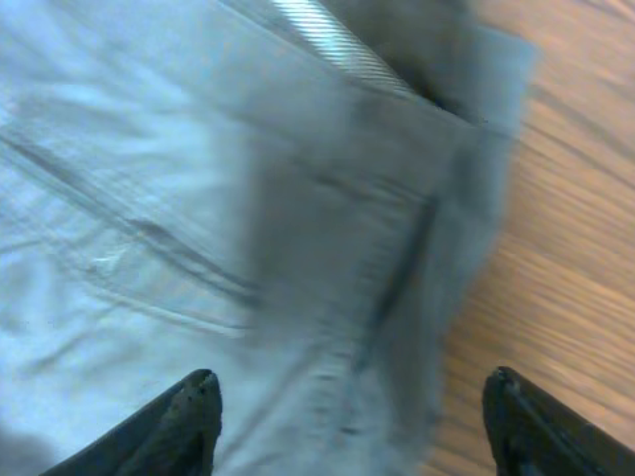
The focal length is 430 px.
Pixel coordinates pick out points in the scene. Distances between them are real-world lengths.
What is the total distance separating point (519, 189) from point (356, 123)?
0.318 ft

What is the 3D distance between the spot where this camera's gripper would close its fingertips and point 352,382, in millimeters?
89

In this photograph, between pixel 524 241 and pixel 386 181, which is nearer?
pixel 386 181

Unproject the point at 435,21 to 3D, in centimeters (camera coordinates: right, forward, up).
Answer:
(6.0, 21.1, 10.9)

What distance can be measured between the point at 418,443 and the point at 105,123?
0.634ft

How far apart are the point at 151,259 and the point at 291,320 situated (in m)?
0.065

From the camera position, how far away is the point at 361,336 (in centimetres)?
18.2

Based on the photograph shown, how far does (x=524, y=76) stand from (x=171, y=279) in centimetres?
19.5

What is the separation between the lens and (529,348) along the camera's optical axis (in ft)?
0.685

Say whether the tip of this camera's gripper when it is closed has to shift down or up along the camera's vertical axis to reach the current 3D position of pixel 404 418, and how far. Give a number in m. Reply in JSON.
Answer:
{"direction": "down", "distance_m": 0.044}

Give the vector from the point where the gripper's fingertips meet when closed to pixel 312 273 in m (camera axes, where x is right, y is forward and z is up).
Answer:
(-0.009, 0.087, 0.019)

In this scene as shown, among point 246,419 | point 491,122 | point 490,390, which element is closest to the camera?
point 490,390

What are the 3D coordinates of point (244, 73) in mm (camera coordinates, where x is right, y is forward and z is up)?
(-32, 193, 73)

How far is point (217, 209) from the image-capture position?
0.186 meters

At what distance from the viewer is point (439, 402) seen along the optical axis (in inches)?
8.01

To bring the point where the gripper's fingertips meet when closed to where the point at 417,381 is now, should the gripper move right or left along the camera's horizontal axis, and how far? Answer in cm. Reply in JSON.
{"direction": "right", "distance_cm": 3.7}

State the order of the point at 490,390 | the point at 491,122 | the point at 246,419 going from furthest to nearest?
the point at 491,122 → the point at 246,419 → the point at 490,390

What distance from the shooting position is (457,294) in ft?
0.651

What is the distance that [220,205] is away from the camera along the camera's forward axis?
186 mm

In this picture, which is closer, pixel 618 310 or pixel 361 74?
pixel 361 74

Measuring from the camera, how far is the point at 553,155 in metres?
0.220

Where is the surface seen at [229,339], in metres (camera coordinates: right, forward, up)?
(-0.035, 0.178, -0.041)

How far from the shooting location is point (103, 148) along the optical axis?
0.626 feet

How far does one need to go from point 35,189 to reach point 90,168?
0.022 m

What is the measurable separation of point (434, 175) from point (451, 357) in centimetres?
9.0

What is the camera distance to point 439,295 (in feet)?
0.620

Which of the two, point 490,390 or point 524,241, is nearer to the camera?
point 490,390
